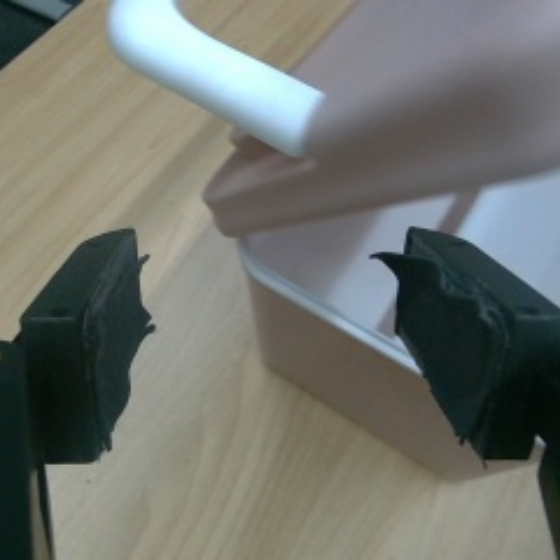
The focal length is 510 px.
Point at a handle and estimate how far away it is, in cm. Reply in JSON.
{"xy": [236, 87], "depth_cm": 13.1}
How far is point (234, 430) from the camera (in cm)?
29.8
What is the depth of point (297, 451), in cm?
29.0
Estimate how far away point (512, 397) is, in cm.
7.9
